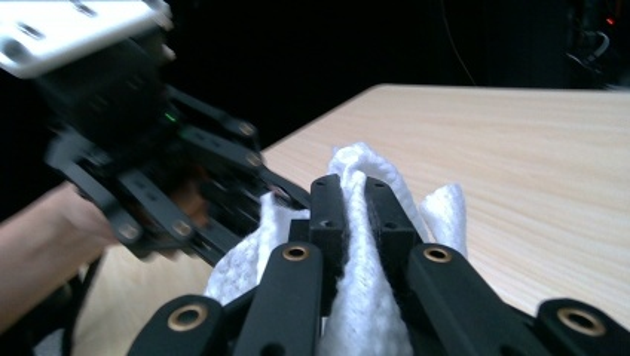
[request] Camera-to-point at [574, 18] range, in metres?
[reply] about 1.242 metres
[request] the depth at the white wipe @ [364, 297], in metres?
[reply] about 0.070 metres
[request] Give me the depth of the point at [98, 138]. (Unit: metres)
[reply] about 0.151 metres
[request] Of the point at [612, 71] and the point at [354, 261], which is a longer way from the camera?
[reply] the point at [612, 71]
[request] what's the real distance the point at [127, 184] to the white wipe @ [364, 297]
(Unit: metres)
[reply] about 0.128 metres
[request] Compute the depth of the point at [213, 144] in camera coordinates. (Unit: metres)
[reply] about 0.167 metres
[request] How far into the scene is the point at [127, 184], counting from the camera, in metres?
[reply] about 0.150 metres
